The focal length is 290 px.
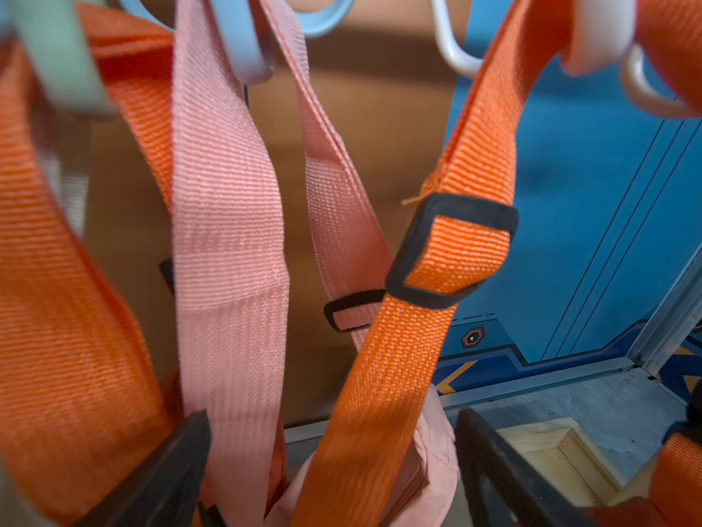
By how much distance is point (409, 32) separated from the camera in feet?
0.856

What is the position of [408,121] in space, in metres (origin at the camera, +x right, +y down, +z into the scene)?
(0.057, -0.134, 0.299)

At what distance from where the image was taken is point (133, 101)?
2.62 inches

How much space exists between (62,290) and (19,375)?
0.090ft

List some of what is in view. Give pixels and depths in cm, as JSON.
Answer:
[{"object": "pink strap", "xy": [227, 236], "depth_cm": 8.7}]

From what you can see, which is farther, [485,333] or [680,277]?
[680,277]

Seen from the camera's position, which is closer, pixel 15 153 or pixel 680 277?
pixel 15 153

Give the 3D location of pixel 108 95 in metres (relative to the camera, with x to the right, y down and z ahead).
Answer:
(-0.054, -0.035, 0.062)

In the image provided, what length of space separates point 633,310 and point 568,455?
33.9 cm

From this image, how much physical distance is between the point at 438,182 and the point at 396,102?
242 mm

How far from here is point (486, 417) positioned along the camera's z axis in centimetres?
51.6

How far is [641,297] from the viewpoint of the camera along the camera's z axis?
602 millimetres

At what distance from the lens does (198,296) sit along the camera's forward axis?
0.087 m

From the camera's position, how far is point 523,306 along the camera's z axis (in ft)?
1.676

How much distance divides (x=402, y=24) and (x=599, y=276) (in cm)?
51.7

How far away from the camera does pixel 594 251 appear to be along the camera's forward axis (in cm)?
49.5

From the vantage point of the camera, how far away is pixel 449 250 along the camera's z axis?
3.36 inches

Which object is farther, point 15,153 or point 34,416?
point 34,416
